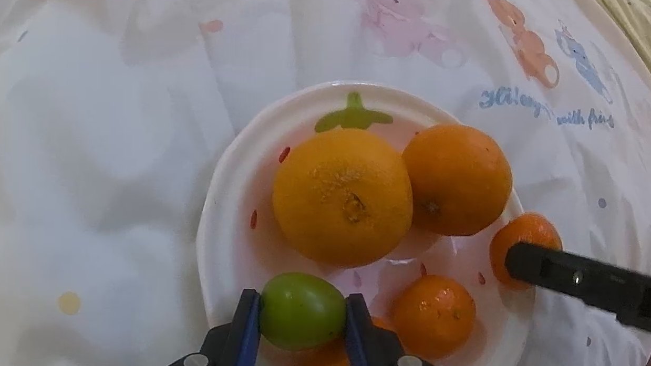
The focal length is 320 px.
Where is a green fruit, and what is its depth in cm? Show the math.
Pixel: (303, 311)
Edge pixels: (261, 311), (345, 311)
Apparent size = 345 − 261 = 84 px
Real size ≈ 3.0 cm
Depth = focal length × real size ÷ apparent size = 320 × 3.0 ÷ 84 = 11.4 cm
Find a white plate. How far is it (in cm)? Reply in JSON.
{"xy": [241, 247], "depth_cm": 14.2}
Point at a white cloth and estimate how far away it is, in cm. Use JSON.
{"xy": [134, 22], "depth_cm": 16.1}
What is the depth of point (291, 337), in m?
0.109
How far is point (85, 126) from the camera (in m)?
0.134
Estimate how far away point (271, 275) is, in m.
0.152
